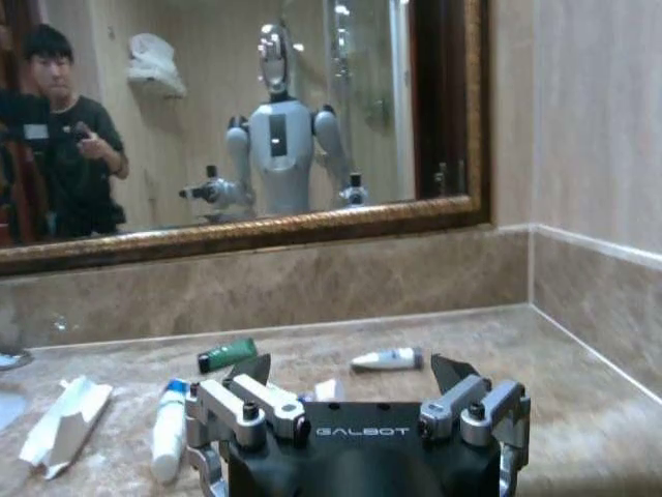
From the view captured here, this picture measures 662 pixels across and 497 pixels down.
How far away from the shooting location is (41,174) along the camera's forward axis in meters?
1.539

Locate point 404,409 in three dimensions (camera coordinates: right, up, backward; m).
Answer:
(0.029, -0.047, -0.136)

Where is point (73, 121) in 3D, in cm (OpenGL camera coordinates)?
(-126.4, 48.4, -162.7)

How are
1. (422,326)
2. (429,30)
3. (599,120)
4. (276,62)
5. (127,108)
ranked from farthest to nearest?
(127,108)
(429,30)
(276,62)
(422,326)
(599,120)

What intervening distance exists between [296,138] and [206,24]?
84.15 inches

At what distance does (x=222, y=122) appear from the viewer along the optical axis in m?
2.832

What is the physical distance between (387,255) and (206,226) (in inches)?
14.77

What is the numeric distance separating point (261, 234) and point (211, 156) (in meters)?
2.328

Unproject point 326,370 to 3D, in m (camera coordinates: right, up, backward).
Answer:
(-0.012, -0.139, -0.543)

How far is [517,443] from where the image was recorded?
0.155 metres

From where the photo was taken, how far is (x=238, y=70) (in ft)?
9.964

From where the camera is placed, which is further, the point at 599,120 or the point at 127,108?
the point at 127,108

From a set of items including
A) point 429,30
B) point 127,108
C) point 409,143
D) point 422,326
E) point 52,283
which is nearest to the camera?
point 422,326

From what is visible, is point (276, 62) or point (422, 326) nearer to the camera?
point (422, 326)

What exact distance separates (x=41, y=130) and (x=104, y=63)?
90.5 cm

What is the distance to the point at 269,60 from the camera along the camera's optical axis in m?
1.473

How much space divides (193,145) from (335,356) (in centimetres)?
295.5

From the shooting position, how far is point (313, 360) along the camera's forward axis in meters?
0.576

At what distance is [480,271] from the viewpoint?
67.9 centimetres

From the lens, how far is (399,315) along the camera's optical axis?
699 mm

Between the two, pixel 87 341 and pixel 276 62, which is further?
pixel 276 62

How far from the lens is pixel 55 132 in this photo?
61.68 inches

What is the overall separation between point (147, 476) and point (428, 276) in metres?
0.532
